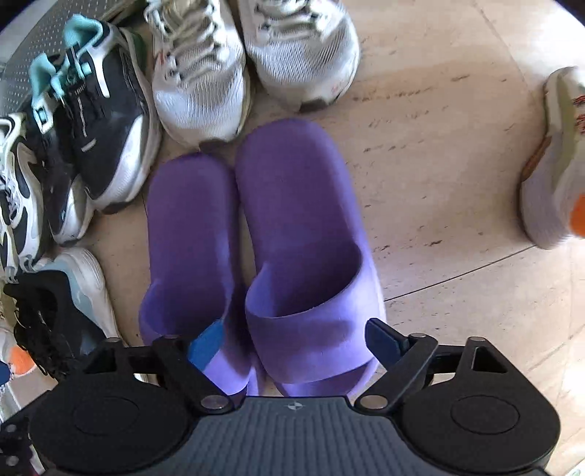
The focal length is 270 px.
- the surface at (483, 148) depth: 20.4 centimeters.
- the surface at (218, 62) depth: 18.0 centimeters.
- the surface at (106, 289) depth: 26.4 centimeters.
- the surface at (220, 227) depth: 21.7 centimeters.
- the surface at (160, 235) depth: 22.2 centimeters.
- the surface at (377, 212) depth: 22.6 centimeters.
